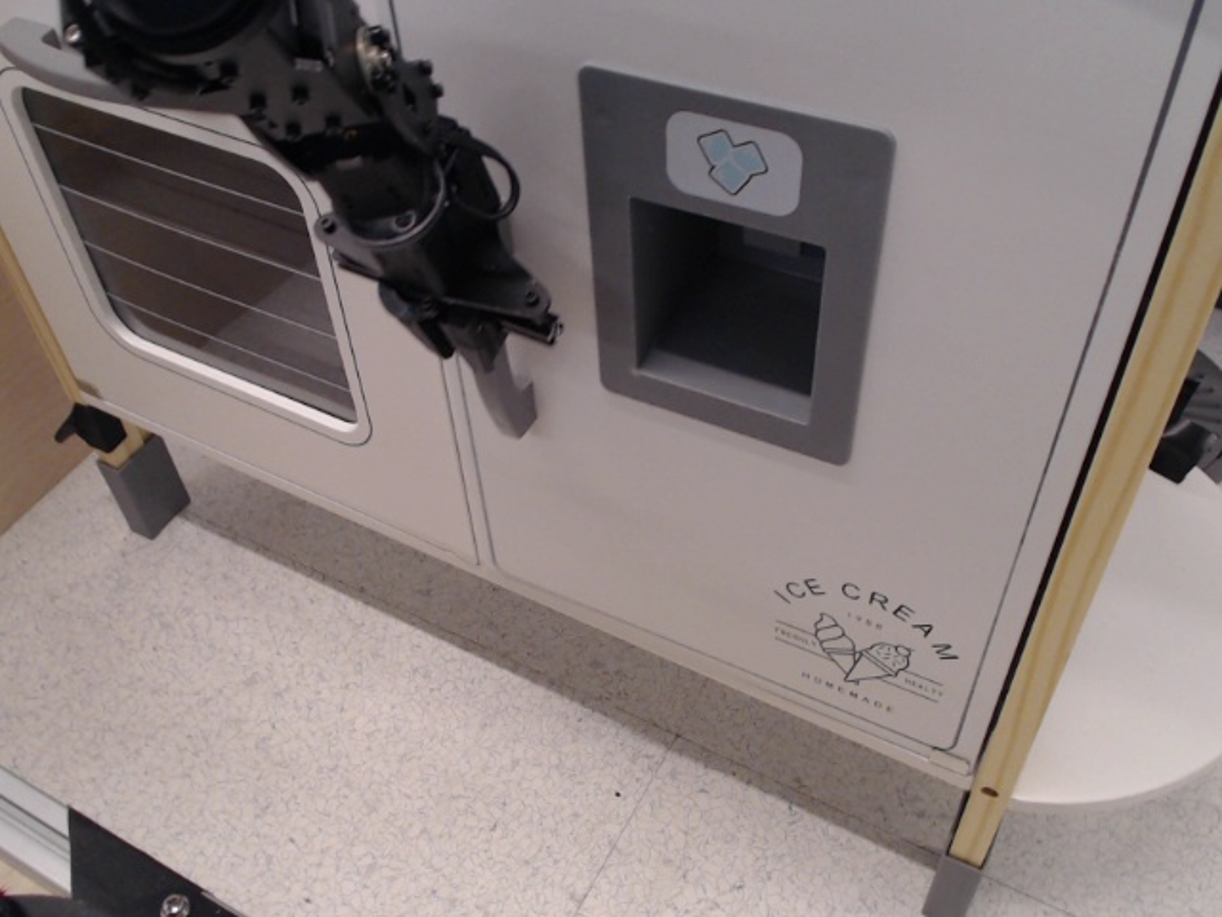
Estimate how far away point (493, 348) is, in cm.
44.2
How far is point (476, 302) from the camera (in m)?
0.42
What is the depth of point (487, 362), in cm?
45.7
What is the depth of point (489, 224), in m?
0.42
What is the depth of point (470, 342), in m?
0.45
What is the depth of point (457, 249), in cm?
41.0
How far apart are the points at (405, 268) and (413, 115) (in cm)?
8.1
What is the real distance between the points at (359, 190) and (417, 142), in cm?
3.0
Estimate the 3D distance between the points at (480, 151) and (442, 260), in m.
0.04
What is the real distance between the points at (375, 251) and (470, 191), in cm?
4.2
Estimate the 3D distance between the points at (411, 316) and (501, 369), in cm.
4.1
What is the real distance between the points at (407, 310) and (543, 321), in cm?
6.4
